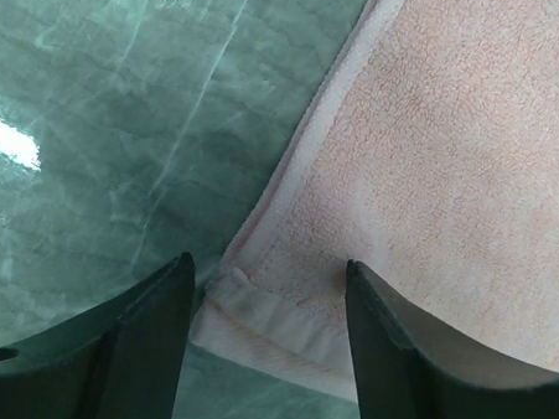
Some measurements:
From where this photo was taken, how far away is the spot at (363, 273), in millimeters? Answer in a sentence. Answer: The depth of the spot at (363, 273) is 131mm.
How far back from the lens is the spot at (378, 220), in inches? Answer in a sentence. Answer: Along the camera's viewing axis, the spot at (378, 220) is 6.6in out.
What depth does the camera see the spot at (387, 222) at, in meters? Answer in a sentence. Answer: The distance between the lens and the spot at (387, 222) is 0.168m.
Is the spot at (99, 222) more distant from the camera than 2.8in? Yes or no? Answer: yes
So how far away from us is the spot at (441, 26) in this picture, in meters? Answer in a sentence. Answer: From where the picture was taken, the spot at (441, 26) is about 0.150m away.
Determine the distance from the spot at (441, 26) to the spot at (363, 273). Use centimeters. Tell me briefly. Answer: Straight-line distance, the spot at (441, 26) to the spot at (363, 273): 8.1cm.
